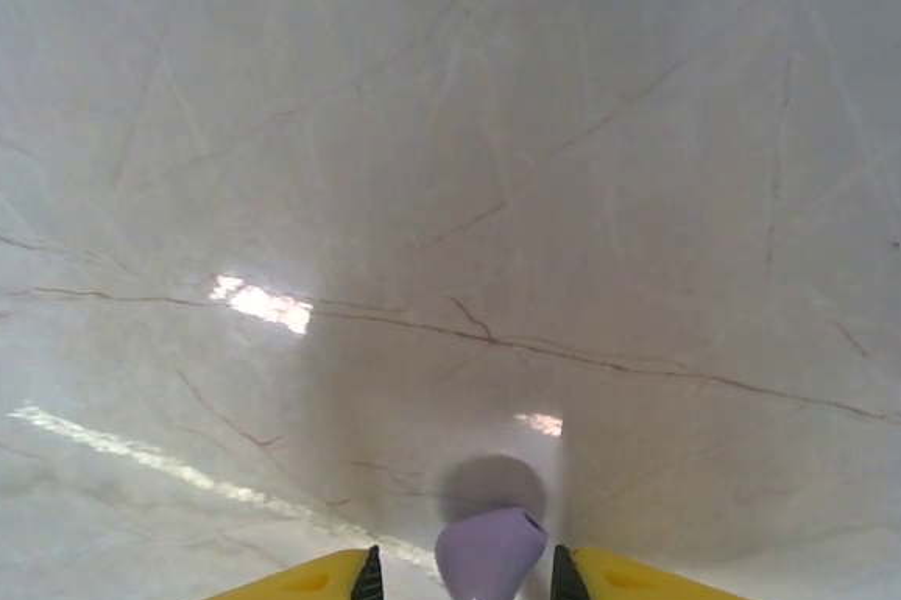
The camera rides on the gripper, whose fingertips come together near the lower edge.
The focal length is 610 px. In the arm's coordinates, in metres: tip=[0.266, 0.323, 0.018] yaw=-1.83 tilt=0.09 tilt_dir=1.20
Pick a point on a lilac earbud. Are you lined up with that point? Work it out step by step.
Lilac earbud: at (488, 550)
Where the gripper would land: (465, 580)
Error right in the picture ≈ 0.003 m
Error up in the picture ≈ 0.007 m
Picture right, in the arm's axes = (cos(yaw), sin(yaw)) = (cos(-1.83), sin(-1.83)) = (-0.256, -0.967)
Picture up, in the arm's axes = (-sin(yaw), cos(yaw)) = (0.967, -0.256)
Move = error right · picture right + error up · picture up = 0.003 · (-0.256, -0.967) + 0.007 · (0.967, -0.256) = (0.006, -0.005) m
New position = tip + move = (0.266, 0.323) + (0.006, -0.005) = (0.272, 0.318) m
Length of the move = √(0.006² + (-0.005)²) = 0.008 m
Lined up (within 0.02 m)? 0.008 < 0.02, so yes
